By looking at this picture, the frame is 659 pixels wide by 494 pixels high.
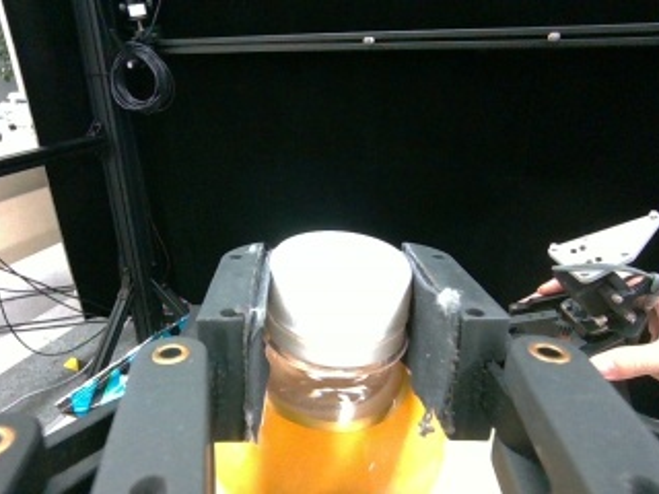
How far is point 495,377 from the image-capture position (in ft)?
0.235

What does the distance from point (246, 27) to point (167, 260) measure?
0.801m

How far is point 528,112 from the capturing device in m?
1.012

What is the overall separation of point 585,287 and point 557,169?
2.603ft

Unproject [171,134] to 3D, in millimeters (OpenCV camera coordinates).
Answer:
(-474, -337, 1312)

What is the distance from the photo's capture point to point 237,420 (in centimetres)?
7.5

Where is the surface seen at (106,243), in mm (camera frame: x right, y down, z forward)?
(-740, -10, 1430)

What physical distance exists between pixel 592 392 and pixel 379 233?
1174 millimetres

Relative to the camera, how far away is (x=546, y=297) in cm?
40.8

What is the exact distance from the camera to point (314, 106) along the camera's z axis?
1.150m

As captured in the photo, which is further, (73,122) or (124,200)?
(124,200)

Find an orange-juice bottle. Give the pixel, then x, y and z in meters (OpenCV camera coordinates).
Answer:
(336, 309), at (0.001, 0.011, 0.077)

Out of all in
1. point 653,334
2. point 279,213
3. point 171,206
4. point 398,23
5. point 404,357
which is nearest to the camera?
point 404,357

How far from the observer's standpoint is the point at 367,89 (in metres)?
1.096

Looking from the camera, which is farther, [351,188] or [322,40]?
[351,188]

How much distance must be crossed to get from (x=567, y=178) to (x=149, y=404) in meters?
1.140

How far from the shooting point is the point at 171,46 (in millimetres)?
1170

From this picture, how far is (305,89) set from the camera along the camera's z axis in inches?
44.87
